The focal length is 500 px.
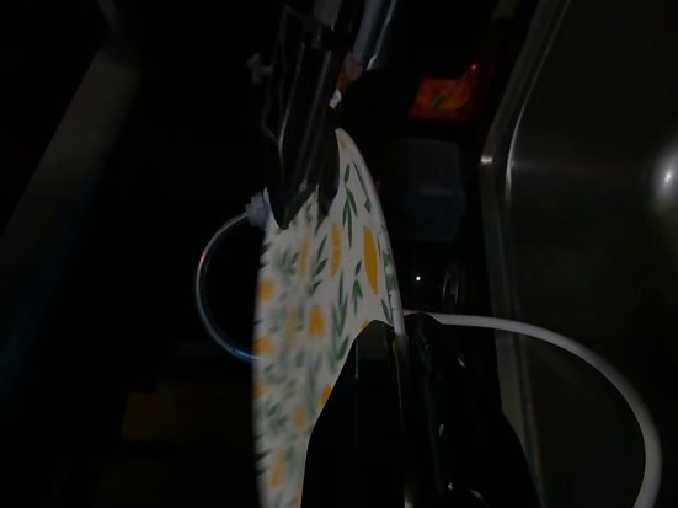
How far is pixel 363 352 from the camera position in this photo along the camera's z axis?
0.089 m

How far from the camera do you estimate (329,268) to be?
17.3 cm

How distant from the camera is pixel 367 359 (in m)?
0.086

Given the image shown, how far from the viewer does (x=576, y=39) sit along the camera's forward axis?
446 mm

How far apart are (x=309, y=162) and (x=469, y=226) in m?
0.459

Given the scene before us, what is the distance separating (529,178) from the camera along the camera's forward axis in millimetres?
565

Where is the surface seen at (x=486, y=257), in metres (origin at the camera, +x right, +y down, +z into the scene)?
(0.166, 0.004, 0.558)

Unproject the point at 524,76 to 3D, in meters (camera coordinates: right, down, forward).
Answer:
(0.187, -0.178, 0.500)

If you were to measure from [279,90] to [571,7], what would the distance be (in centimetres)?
37.4

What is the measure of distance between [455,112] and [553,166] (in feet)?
0.432

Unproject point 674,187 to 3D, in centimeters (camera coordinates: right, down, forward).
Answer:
(35.5, -7.0, 51.8)

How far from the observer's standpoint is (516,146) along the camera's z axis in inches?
21.90

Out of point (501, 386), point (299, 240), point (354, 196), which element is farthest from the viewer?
point (501, 386)

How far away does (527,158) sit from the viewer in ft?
1.828

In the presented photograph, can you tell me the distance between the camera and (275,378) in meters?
0.239

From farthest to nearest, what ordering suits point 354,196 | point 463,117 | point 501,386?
point 463,117 → point 501,386 → point 354,196

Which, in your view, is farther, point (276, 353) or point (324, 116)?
point (276, 353)

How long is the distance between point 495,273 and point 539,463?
0.199 metres

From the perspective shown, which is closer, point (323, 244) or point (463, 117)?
point (323, 244)

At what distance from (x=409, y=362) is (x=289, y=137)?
113 millimetres

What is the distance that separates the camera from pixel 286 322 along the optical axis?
0.228 meters

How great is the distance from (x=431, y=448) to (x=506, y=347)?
445 mm

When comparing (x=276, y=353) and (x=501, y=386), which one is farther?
(x=501, y=386)
